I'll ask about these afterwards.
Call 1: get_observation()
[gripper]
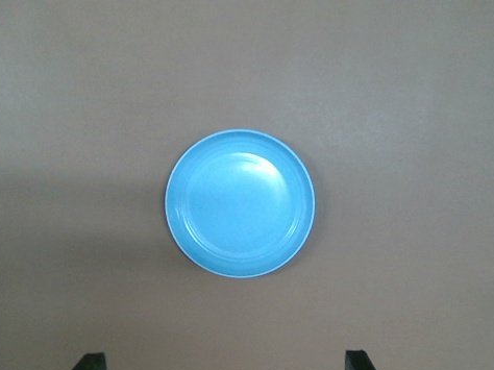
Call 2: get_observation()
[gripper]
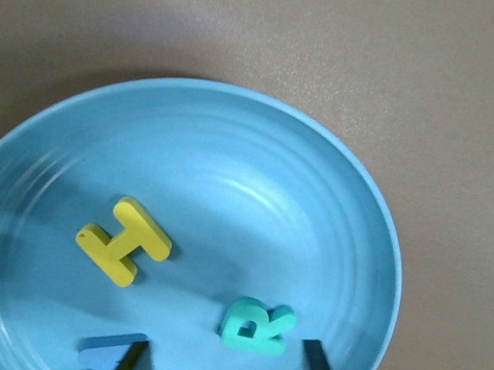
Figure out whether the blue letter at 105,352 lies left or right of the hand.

left

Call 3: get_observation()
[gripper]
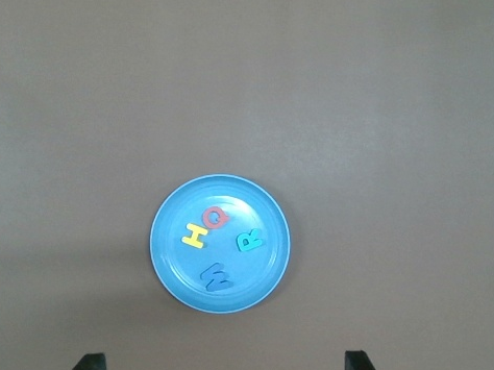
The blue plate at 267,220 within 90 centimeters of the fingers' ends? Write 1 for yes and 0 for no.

1

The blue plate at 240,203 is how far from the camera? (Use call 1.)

55.0 centimeters

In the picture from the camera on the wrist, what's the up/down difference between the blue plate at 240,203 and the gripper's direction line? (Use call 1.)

up 2.3 centimeters

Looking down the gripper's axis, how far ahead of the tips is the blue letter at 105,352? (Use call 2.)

2.6 centimeters

